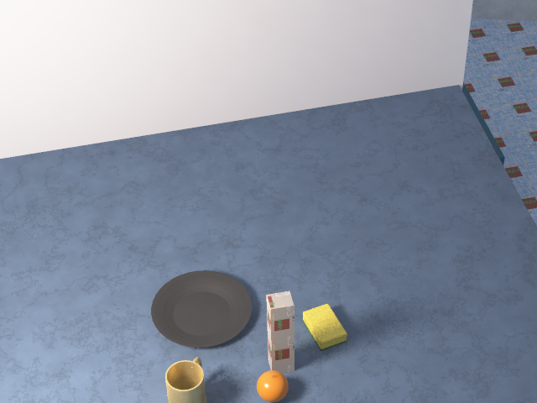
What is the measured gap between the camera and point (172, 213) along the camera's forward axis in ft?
9.440

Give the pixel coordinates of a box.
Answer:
(280, 332)

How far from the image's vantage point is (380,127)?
309.0 cm

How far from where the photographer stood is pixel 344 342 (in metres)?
2.583

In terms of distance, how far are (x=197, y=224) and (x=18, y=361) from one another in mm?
543

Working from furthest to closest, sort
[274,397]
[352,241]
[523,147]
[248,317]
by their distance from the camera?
[523,147]
[352,241]
[248,317]
[274,397]

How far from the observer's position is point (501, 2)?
4.873 meters

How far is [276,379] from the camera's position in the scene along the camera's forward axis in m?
2.446

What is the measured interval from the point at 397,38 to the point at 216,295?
2.785 feet

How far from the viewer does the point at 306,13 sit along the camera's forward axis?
293.4 centimetres

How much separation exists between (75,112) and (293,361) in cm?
90.0

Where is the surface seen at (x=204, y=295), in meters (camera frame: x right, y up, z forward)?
(-0.143, -0.209, 2.685)

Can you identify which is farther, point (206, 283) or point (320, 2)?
point (320, 2)

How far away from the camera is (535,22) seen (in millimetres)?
4910

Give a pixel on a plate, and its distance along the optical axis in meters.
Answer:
(201, 309), 2.655 meters

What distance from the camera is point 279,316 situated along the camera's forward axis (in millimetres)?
2400

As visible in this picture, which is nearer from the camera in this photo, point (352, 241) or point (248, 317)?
point (248, 317)

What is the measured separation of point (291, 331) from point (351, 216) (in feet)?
1.645

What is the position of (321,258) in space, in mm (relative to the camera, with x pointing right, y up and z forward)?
(122, -130, 2765)
